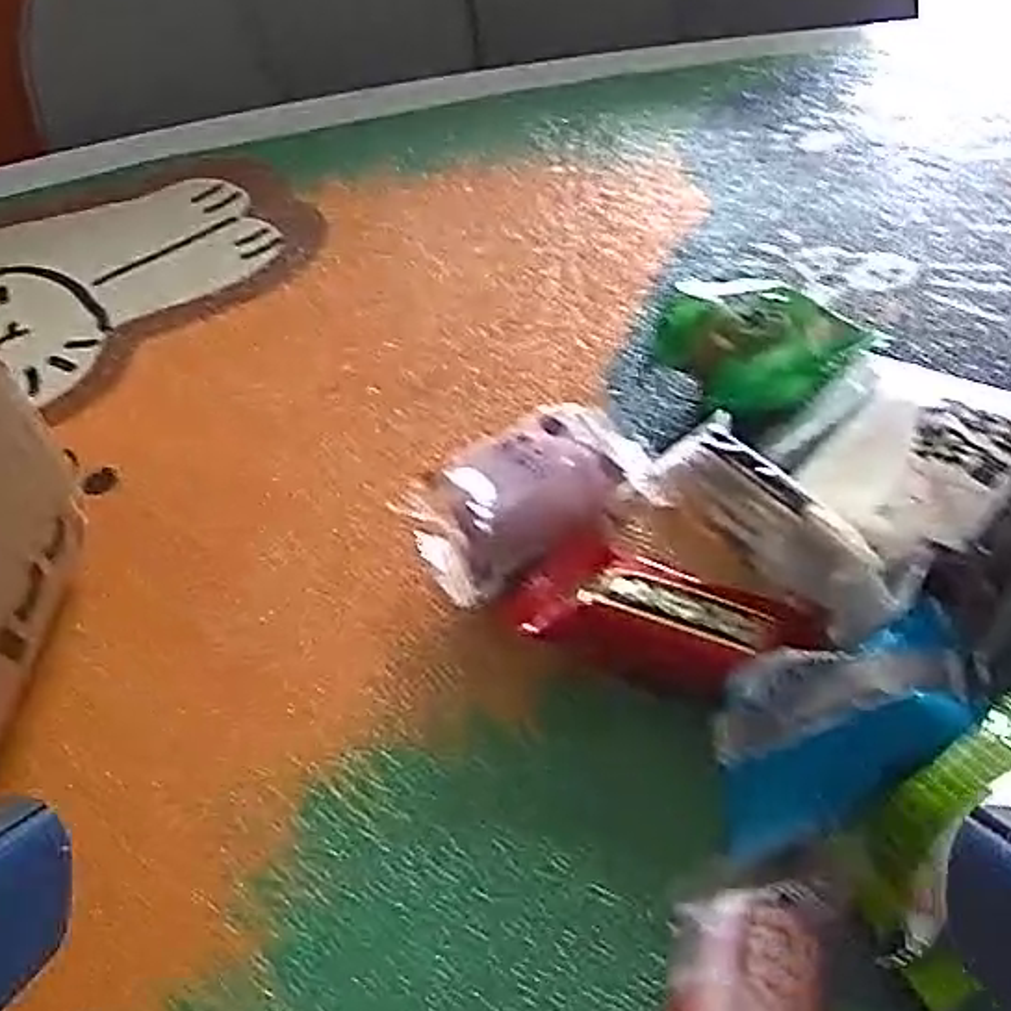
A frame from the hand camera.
<question>If the blue packet @ (813, 733) must leave the photo by the nearest side, which way does it travel, right or left?
1) right 2) left</question>
<answer>1) right</answer>
<question>Would the blue packet @ (813, 733) be on the left or right hand side of a person looking over the camera's shoulder?
1) right 2) left</question>
<answer>1) right</answer>
